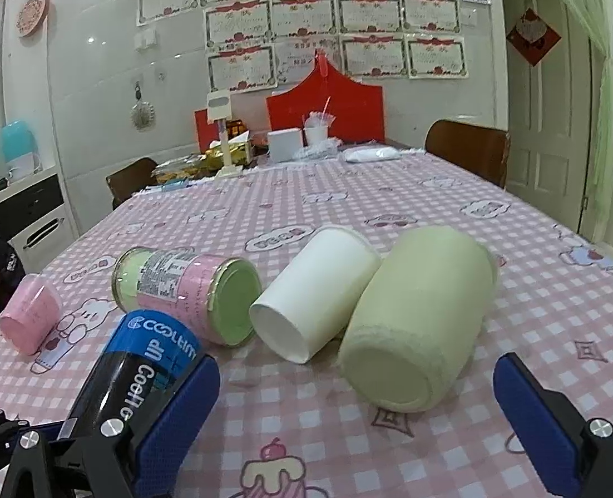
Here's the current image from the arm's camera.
Q: Which is farther away in this picture, the pale green cup at 419,315 or the white paper cup at 319,292?
A. the pale green cup B. the white paper cup
A: B
Q: What's the camera depth reading for the point at 298,43?
A. 66 cm B. 19 cm C. 122 cm D. 36 cm
A: C
Q: How far from the camera would you say the point at 366,92 is?
A. 534 cm B. 318 cm C. 189 cm D. 113 cm
A: D
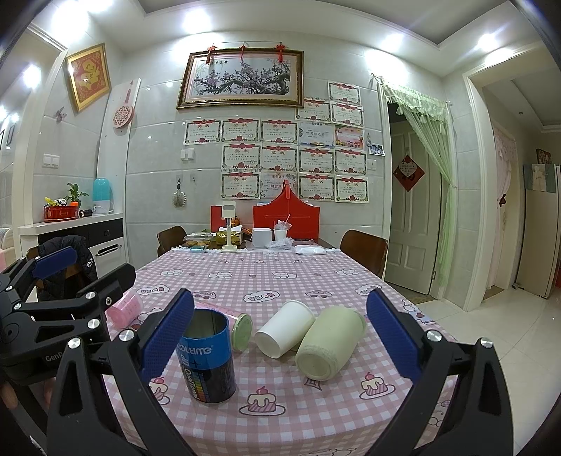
Q: Which is farther away in this picture, the cream cup at 330,344 or the table at 316,277?
A. the table B. the cream cup
A: A
Q: What's the camera depth reading for the point at 163,323?
A. 14 cm B. 8 cm C. 4 cm D. 25 cm
A: B
Q: How far from the camera would you say the small pink cup at 124,310 is?
A. 15 cm B. 21 cm C. 47 cm D. 32 cm
A: D
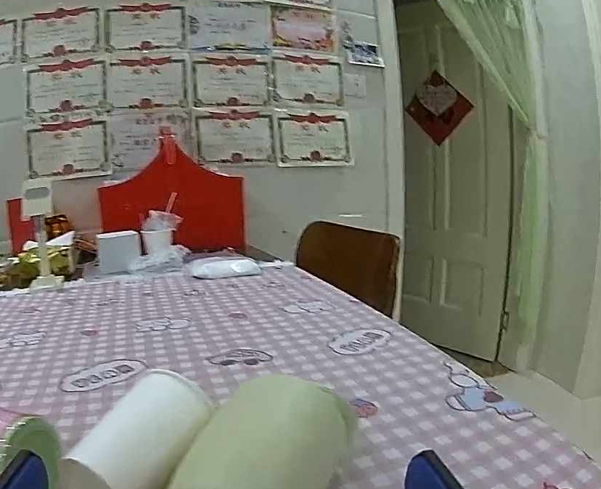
Q: Which is farther away in this picture, the white paper cup at 133,442 or the pale green cup at 256,473?
A. the pale green cup B. the white paper cup
A: B
Q: What's the camera depth reading for the point at 509,193?
A. 214 cm B. 118 cm
A: A
Q: How far from the camera would you say the point at 427,303 is?
A. 257 cm B. 456 cm
A: A
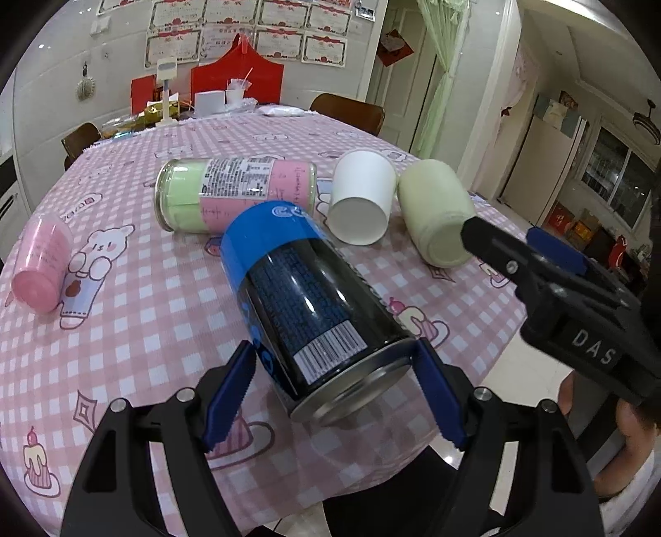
Q: Which is farther away in this picture, the point at 249,93 or the point at 492,344?
A. the point at 492,344 B. the point at 249,93
A: B
Q: What's the camera depth reading for the point at 243,337?
A. 15 cm B. 7 cm C. 32 cm D. 69 cm
A: A
Q: How far from the camera would you say the pink checked table at 157,314 is?
A. 29 cm B. 15 cm C. 7 cm D. 59 cm
A: B
